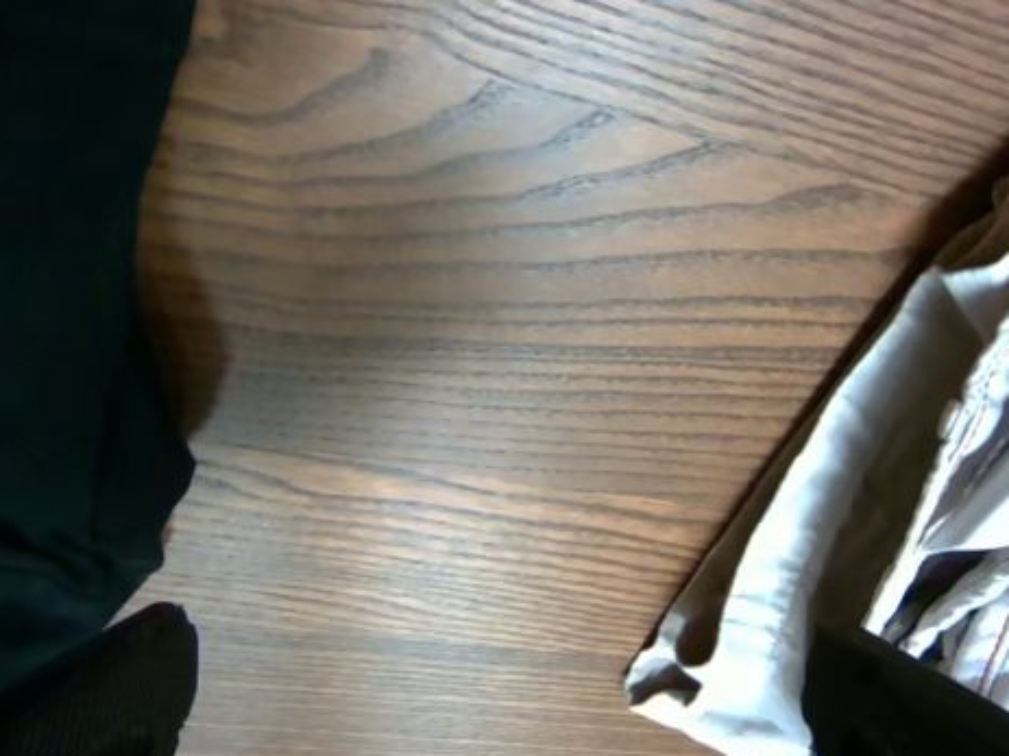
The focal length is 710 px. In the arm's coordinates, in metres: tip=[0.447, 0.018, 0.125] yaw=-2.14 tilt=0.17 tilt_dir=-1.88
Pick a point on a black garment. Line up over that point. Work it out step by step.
Black garment: pixel (3, 465)
Going straight down, the gripper lands at: (431, 333)
Gap right in the image ≈ -0.110 m
Gap up in the image ≈ -0.018 m
Image right, in the arm's axes = (cos(yaw), sin(yaw)) = (cos(-2.14), sin(-2.14)) = (-0.539, -0.842)
Image up, in the arm's axes = (-sin(yaw), cos(yaw)) = (0.842, -0.539)
Move = gap right × image right + gap up × image up = -0.110 × (-0.539, -0.842) + (-0.018) × (0.842, -0.539) = (0.044, 0.102) m
New position = tip + move = (0.447, 0.018) + (0.044, 0.102) = (0.491, 0.120) m
Distance to move = √(0.044² + 0.102²) = 0.111 m
Lined up before the move (within 0.02 m)? 0.111 ≥ 0.02, so no
